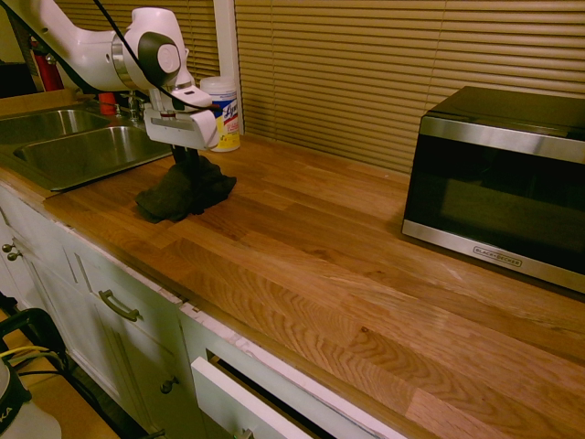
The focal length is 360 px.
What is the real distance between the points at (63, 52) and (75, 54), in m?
0.017
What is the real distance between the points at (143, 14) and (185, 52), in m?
0.092
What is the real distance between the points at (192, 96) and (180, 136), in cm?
9.5
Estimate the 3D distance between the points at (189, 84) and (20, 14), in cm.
27.2
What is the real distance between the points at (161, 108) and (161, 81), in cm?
9.5
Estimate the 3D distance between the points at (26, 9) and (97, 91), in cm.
16.9
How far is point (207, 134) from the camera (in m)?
0.693
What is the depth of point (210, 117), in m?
0.696
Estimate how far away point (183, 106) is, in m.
0.670
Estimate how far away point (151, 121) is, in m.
0.779
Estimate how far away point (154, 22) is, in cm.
61.0
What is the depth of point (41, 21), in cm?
50.8
